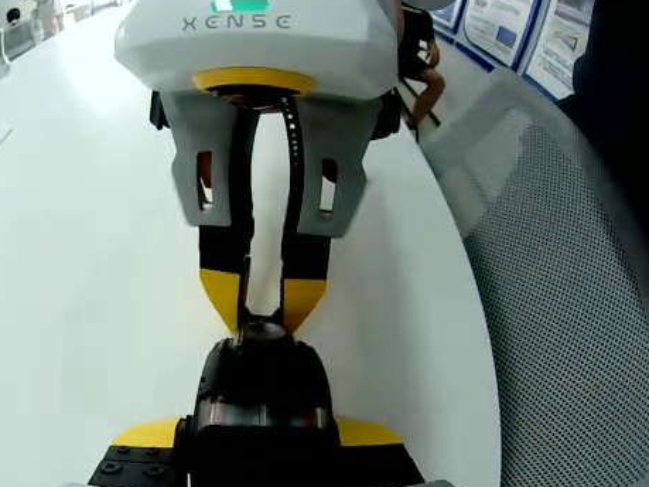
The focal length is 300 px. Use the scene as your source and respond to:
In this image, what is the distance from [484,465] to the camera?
0.14 m

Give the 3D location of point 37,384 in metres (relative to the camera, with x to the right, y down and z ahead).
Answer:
(-0.187, 0.090, 0.112)

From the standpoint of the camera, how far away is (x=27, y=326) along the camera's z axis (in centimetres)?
13.1

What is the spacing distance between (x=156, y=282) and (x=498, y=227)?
30.5cm

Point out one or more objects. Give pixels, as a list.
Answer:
- mesh chair [571, 340]

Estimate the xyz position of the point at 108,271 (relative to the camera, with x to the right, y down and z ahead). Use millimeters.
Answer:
(-154, 17, 174)

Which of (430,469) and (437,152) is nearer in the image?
(430,469)

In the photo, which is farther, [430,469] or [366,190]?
[366,190]

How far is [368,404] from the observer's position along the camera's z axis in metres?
0.16

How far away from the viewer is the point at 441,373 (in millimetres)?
181

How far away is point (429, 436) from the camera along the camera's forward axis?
0.504ft

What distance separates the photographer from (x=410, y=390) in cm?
17.0

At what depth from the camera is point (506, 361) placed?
0.22 metres

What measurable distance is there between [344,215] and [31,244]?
0.26 meters

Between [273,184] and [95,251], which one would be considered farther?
[273,184]

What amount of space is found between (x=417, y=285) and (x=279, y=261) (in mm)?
105

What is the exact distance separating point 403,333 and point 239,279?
11.7 cm

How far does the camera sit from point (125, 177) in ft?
0.75
